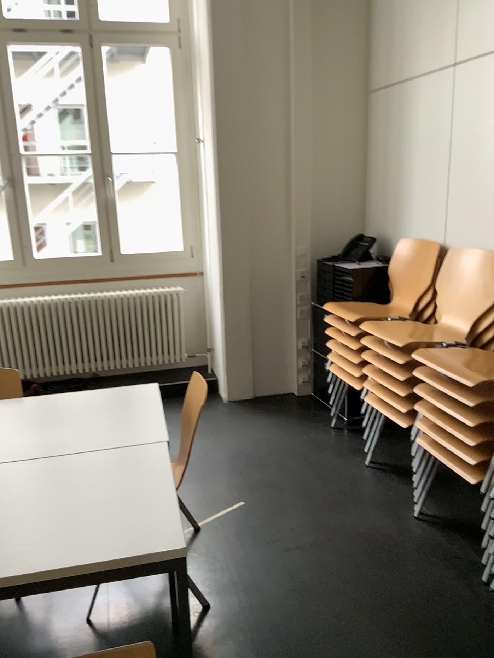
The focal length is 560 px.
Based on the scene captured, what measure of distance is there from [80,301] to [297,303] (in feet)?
5.31

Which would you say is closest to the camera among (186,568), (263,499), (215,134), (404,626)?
(404,626)

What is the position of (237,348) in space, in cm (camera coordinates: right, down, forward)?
(-7, 14, 411)

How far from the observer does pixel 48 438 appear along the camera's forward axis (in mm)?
2019

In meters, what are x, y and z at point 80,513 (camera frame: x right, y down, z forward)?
(-0.46, 0.51, 1.55)

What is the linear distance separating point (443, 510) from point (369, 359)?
85 cm

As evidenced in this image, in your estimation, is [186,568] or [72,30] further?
[72,30]

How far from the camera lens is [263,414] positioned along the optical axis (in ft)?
13.1

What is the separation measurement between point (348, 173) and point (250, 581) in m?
2.85

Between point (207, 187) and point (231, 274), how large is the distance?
2.33ft

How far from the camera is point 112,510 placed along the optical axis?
156 cm

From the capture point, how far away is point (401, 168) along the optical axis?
360 cm

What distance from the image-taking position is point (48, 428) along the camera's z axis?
2.11 meters

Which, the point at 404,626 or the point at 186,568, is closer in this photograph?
the point at 404,626

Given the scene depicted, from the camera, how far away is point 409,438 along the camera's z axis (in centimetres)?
338

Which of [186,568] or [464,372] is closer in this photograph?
[464,372]

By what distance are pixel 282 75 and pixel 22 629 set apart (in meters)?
3.44

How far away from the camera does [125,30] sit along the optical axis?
13.0ft

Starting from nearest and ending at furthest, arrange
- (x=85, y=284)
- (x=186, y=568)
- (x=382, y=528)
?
(x=186, y=568) < (x=382, y=528) < (x=85, y=284)

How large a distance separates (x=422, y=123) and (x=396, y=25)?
2.41ft

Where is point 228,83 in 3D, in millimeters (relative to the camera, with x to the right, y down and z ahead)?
(-119, -1617, 3694)

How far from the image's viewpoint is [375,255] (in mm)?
3764

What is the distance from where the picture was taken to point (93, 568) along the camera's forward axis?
139cm
